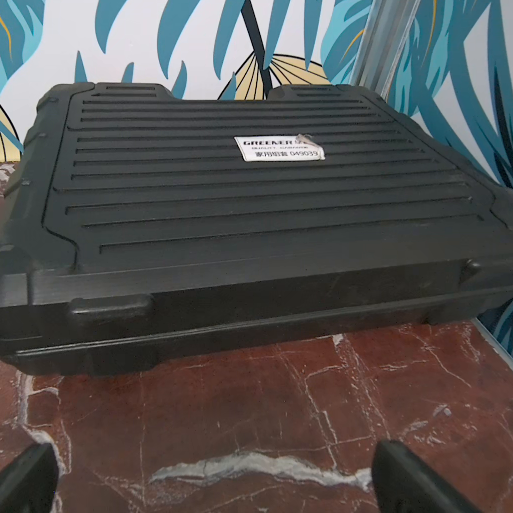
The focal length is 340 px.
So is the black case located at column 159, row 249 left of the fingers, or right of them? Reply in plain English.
Relative to my fingers, the black case located at column 159, row 249 is on my left.
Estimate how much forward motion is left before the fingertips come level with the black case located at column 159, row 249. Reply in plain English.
The forward offset of the black case located at column 159, row 249 from the gripper's fingertips along the gripper's pointing direction is 103 mm.
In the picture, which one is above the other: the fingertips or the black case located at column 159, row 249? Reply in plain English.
The black case located at column 159, row 249 appears above the fingertips in the picture.
